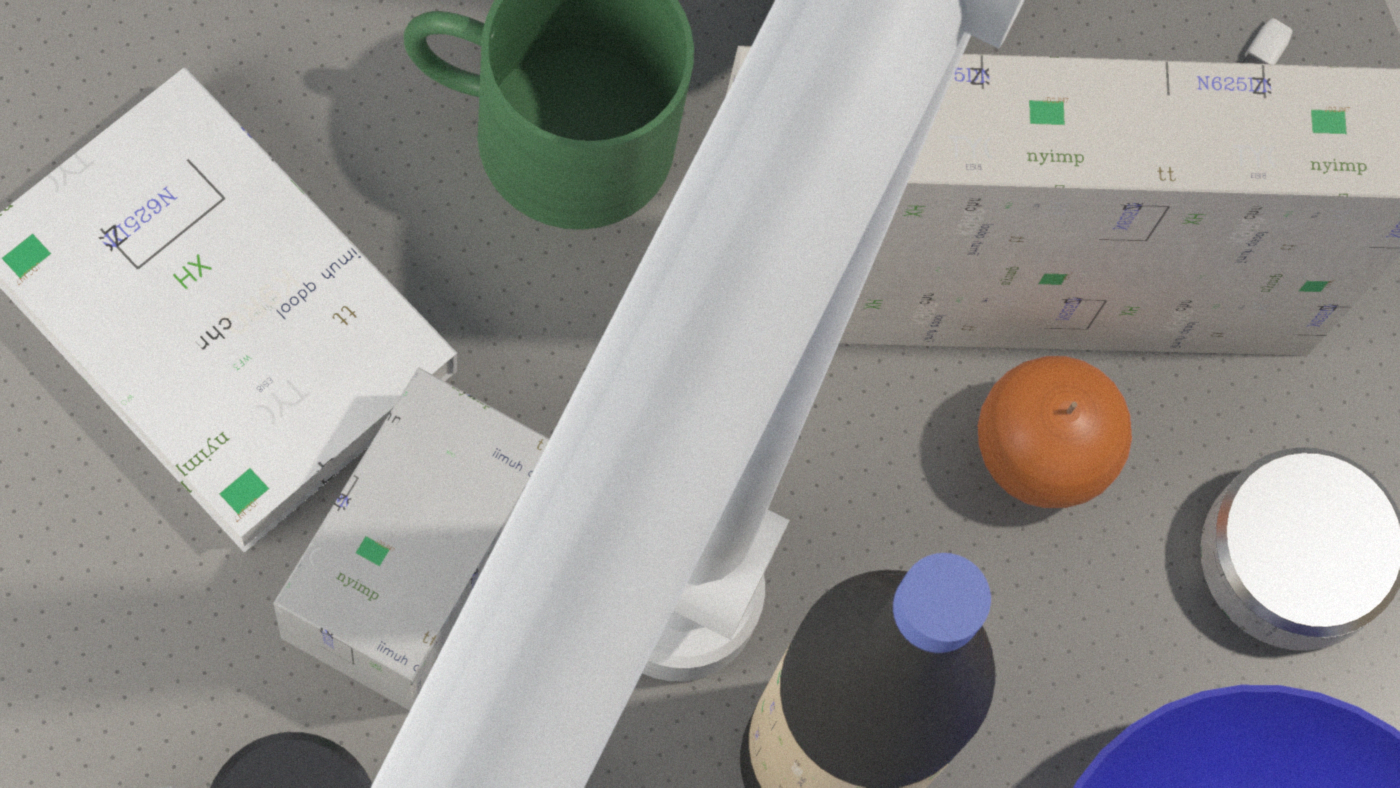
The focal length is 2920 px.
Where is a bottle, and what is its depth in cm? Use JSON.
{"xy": [877, 682], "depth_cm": 102.8}
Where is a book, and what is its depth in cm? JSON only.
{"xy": [214, 307], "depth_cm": 126.0}
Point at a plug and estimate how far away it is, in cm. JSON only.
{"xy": [1268, 43], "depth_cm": 136.3}
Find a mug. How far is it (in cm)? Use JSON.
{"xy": [573, 96], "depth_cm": 132.9}
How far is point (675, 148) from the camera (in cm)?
132.4
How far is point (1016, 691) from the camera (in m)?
1.27
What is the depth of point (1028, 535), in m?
1.29
